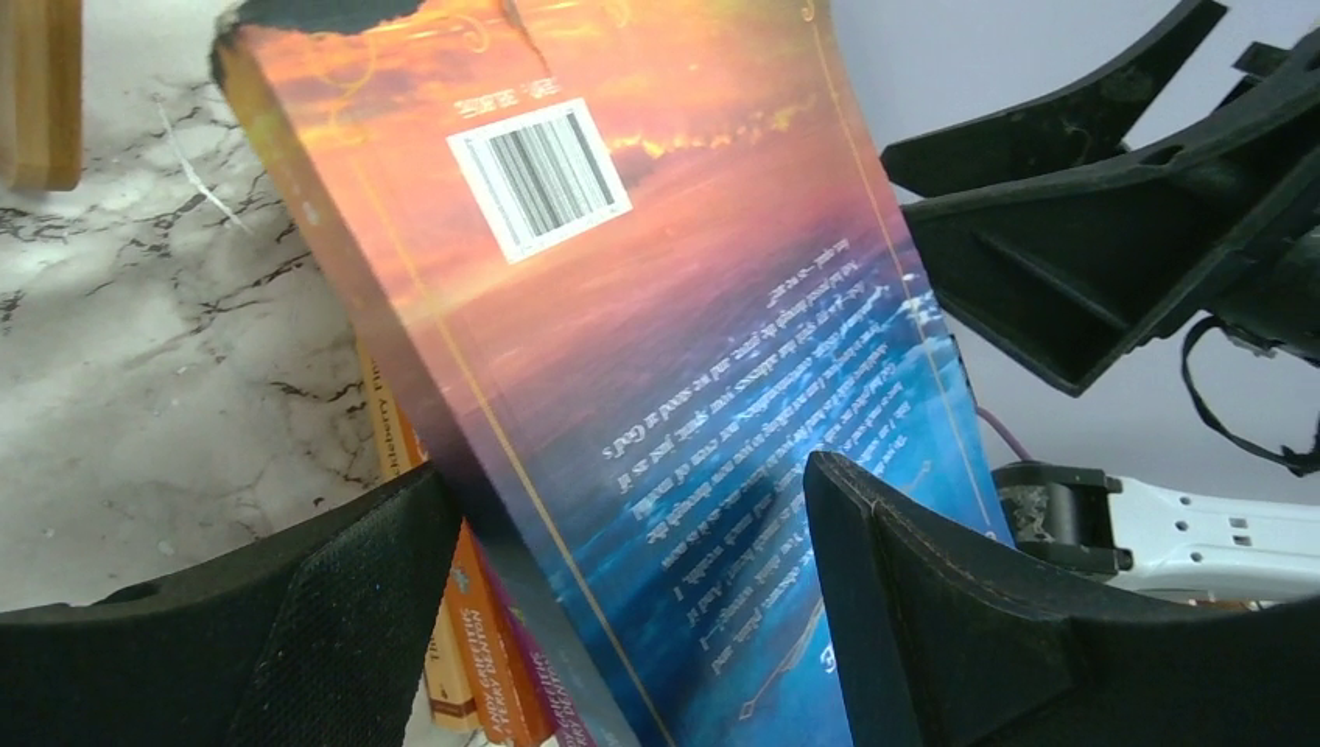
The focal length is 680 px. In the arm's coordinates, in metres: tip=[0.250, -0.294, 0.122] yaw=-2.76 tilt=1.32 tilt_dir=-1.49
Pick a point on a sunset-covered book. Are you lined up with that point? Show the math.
Sunset-covered book: at (579, 178)
Going straight down, the gripper lands at: (633, 465)
Error right in the image ≈ -0.035 m
Error up in the image ≈ 0.046 m
Image right, in the arm's axes = (cos(yaw), sin(yaw)) = (cos(-2.76), sin(-2.76)) = (-0.928, -0.372)
Image up, in the arm's axes = (-sin(yaw), cos(yaw)) = (0.372, -0.928)
Move = error right * image right + error up * image up = -0.035 * (-0.928, -0.372) + 0.046 * (0.372, -0.928) = (0.050, -0.030) m
Target = tip + move = (0.250, -0.294) + (0.050, -0.030) = (0.300, -0.324) m
Length of the move = sqrt(0.050^2 + (-0.030)^2) = 0.058 m
Lined up (within 0.02 m)? 0.058 >= 0.02, so no
